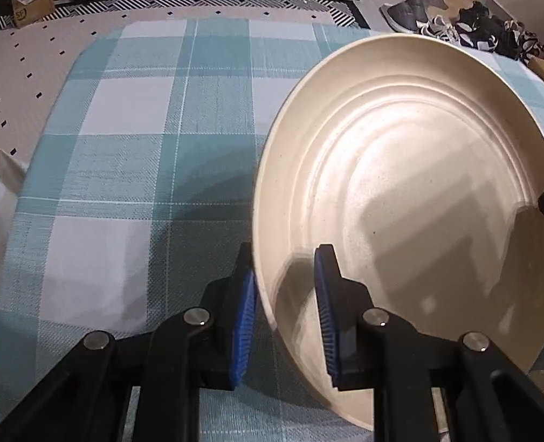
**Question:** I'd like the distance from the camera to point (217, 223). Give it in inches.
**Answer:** 9.9

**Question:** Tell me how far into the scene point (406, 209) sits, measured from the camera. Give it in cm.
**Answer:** 15.7

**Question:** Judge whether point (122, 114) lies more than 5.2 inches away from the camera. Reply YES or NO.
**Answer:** YES

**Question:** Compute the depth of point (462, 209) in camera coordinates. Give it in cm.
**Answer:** 16.0

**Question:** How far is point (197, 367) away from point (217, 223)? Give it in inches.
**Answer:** 7.3

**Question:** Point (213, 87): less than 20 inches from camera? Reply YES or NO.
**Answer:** YES

